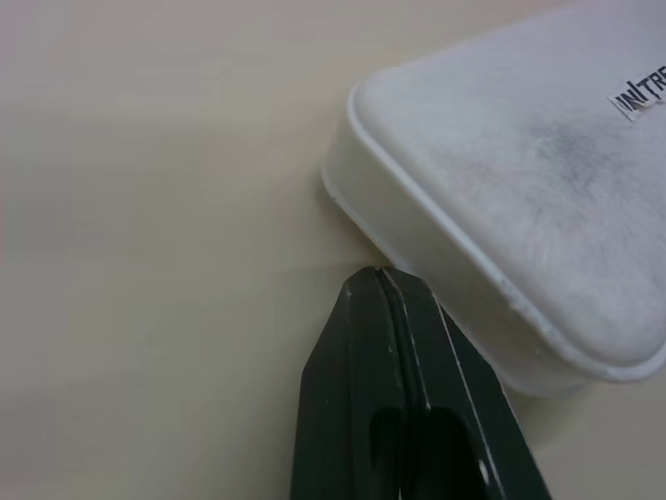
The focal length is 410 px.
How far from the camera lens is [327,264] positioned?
0.104 m

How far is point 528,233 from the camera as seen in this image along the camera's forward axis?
7.8 centimetres

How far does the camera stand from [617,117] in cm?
10.6

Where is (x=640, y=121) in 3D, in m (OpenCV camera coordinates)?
(0.082, -0.035, 0.108)

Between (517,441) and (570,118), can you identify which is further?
(570,118)

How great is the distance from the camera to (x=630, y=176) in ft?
0.311

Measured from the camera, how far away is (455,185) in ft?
0.262

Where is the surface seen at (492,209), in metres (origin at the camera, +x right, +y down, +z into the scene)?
(0.031, -0.008, 0.079)

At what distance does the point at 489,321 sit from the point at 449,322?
0.72 inches

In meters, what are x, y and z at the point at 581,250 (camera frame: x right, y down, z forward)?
(0.048, 0.000, 0.079)

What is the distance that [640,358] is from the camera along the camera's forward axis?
71 millimetres

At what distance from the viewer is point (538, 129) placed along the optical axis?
3.75 inches

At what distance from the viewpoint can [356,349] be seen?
63mm

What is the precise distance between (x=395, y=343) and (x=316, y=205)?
54 mm

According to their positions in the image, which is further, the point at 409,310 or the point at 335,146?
the point at 335,146

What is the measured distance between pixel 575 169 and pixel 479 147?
0.024 m

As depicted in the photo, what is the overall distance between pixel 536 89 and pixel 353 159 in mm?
53

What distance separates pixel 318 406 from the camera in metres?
0.061

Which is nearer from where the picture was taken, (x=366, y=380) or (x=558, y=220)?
(x=366, y=380)

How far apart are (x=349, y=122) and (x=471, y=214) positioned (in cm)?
3.3
